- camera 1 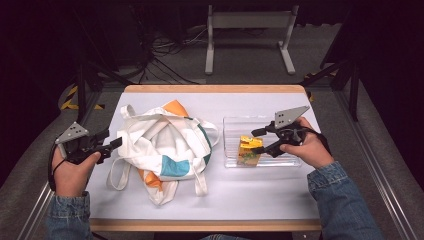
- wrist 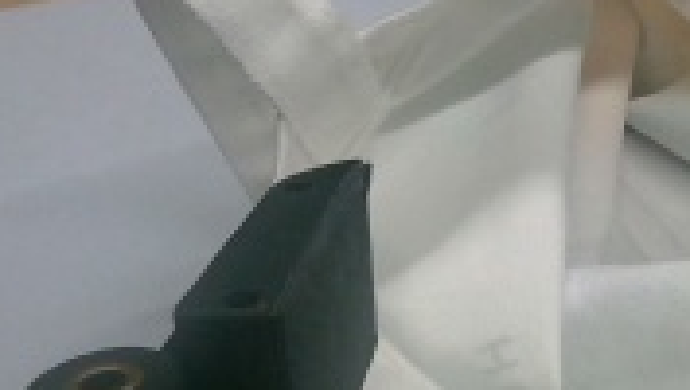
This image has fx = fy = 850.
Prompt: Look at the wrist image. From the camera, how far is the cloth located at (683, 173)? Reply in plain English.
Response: About 11.3 inches from the camera.

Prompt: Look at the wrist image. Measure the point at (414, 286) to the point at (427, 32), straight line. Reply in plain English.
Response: roughly 2.5 inches

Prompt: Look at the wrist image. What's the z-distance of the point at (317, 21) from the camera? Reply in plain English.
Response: Somewhere near 7.4 inches.

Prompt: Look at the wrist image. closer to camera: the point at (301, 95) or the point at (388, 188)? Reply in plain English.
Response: The point at (301, 95) is closer to the camera.

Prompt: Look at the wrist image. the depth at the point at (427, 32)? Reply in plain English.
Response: It's 8.4 inches away.

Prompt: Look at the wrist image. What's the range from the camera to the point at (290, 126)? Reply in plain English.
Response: Roughly 7.6 inches.

